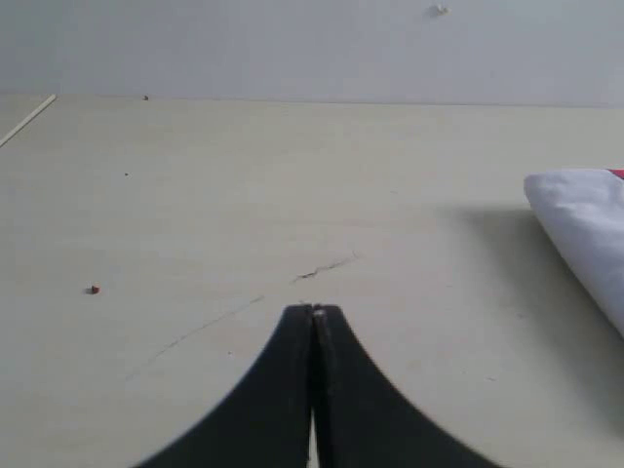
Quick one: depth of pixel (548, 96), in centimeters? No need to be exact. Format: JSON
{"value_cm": 67}
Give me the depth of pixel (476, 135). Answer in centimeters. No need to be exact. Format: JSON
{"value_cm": 59}
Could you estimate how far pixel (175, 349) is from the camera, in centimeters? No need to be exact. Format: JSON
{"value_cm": 32}
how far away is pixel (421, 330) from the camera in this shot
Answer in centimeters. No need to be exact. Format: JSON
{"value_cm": 34}
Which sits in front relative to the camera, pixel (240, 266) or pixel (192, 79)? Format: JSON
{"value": "pixel (240, 266)"}
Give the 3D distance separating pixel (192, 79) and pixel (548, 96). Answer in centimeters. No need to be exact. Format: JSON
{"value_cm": 49}
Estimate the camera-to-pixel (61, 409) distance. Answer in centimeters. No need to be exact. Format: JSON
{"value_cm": 29}
